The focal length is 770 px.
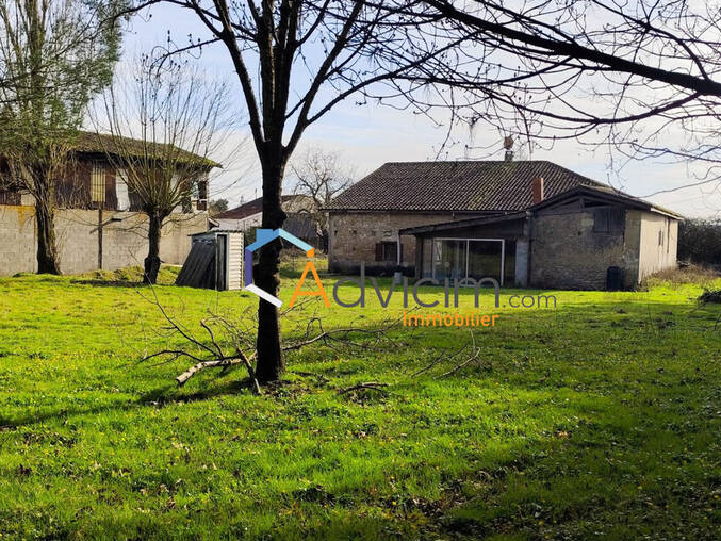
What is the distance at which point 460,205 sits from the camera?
35022 millimetres

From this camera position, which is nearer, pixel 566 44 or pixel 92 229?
pixel 566 44

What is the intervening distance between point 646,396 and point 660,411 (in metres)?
0.68

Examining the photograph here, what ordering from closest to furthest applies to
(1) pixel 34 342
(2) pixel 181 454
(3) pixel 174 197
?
(2) pixel 181 454, (1) pixel 34 342, (3) pixel 174 197

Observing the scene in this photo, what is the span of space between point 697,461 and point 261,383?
431 cm

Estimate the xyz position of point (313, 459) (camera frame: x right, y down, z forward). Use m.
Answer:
(-0.33, 1.34, 5.45)

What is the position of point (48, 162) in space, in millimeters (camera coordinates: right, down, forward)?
(-9933, -3447, 25131)

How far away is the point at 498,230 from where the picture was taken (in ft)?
94.6

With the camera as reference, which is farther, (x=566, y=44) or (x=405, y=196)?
(x=405, y=196)

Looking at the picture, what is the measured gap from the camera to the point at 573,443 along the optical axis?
5935 mm

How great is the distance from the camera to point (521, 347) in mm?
11205

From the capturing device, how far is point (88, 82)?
964cm

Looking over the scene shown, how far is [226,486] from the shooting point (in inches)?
193

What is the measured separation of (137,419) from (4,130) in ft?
14.9

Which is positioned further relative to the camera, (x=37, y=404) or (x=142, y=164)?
(x=142, y=164)

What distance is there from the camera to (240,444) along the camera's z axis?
5841 millimetres

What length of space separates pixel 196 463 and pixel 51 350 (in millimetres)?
5627

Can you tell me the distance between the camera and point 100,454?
5.61 metres

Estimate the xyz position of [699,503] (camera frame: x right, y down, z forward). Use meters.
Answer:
(2.10, 1.44, 4.65)

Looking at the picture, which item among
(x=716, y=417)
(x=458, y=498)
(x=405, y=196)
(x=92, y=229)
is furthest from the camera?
(x=405, y=196)

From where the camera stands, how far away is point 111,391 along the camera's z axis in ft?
25.3

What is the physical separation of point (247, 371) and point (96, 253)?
2295 centimetres

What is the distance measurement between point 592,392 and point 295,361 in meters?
3.65
